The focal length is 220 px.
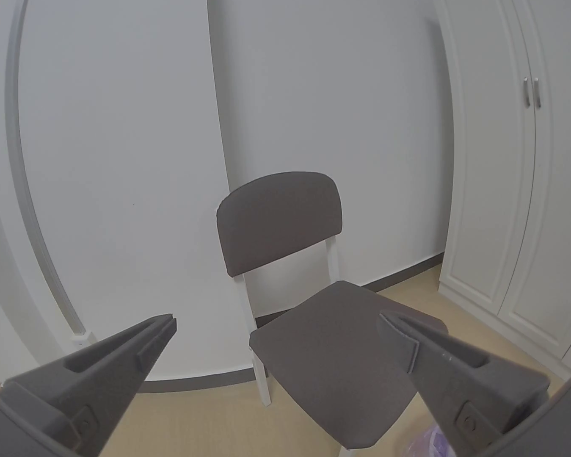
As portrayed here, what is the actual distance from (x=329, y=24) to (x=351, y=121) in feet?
1.508

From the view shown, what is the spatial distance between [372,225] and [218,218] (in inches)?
34.89

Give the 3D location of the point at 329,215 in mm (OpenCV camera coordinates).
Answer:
(127, -36, 633)

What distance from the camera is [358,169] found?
3.218ft

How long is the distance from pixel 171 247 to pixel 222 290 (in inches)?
8.05

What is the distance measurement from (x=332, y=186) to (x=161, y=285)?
23.50 inches

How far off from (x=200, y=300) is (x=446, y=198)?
1490mm

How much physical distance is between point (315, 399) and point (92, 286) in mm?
697

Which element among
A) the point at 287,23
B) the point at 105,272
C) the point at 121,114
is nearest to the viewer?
the point at 121,114

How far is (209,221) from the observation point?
0.580 metres

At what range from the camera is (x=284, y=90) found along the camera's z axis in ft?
2.540

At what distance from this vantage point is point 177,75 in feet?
1.426

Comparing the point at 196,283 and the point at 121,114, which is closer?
the point at 121,114

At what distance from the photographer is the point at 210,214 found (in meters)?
0.574

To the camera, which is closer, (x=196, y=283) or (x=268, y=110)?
(x=196, y=283)

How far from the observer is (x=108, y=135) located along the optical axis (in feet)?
1.410

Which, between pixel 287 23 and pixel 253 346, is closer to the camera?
pixel 253 346

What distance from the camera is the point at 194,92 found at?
0.462m

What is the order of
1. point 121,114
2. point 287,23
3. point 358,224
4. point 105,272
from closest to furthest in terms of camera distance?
point 121,114
point 105,272
point 287,23
point 358,224

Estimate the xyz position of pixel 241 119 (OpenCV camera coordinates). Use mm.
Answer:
(-165, -416, 767)

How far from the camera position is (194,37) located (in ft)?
1.346

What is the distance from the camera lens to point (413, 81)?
0.917 metres

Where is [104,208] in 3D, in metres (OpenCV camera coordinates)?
(-0.495, -0.047, 0.483)
